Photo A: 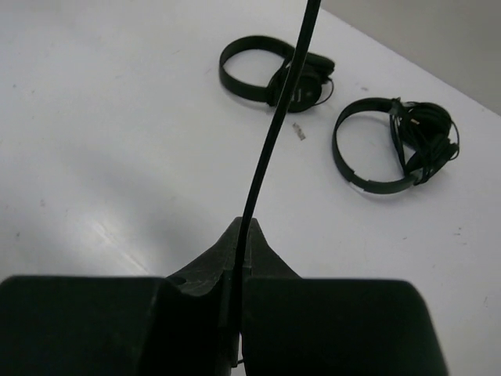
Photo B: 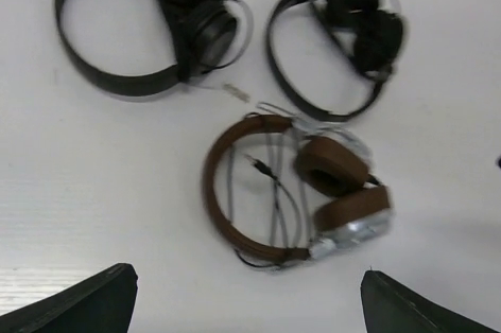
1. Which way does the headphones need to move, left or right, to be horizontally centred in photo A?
left
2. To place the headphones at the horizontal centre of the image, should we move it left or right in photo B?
left
